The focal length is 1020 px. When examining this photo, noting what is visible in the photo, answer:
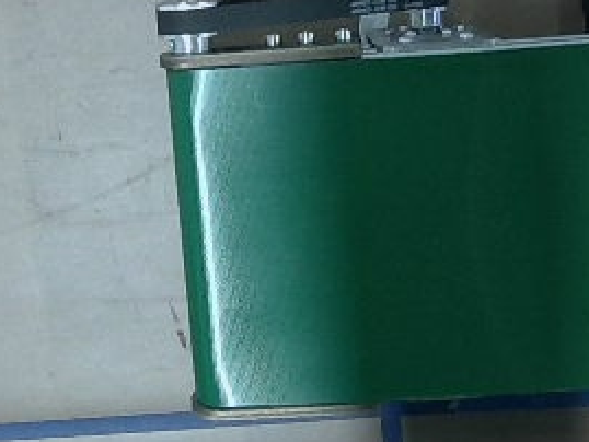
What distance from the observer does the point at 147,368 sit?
1.714ft

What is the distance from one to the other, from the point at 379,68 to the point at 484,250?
0.088 meters

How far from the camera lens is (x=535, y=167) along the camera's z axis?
417mm

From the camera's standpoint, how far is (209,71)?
40.3cm

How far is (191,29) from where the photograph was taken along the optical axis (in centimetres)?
40.4

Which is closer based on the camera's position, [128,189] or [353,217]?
[353,217]

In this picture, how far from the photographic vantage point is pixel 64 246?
50.2 cm

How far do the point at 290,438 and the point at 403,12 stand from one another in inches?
9.15

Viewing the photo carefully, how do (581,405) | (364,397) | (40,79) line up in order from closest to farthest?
(364,397), (40,79), (581,405)

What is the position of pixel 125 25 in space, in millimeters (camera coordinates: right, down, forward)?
(-79, -92, 469)

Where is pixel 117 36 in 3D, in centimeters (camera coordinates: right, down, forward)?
(-8.4, -8.7, 47.1)

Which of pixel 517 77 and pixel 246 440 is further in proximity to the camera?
pixel 246 440

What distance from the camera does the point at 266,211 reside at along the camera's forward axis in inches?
16.54

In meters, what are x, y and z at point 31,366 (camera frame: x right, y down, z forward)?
(-0.134, 0.074, 0.521)

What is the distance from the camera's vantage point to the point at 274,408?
44.7 cm

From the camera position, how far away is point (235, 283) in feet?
1.410

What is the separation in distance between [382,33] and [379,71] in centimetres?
2.7

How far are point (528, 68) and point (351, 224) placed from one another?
3.72 inches

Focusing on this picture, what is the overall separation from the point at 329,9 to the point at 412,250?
10.5cm

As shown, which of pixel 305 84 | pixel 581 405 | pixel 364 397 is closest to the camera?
pixel 305 84

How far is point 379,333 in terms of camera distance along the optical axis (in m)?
0.436

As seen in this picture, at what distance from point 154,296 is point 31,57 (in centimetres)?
13.3

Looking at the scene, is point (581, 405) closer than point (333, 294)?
No
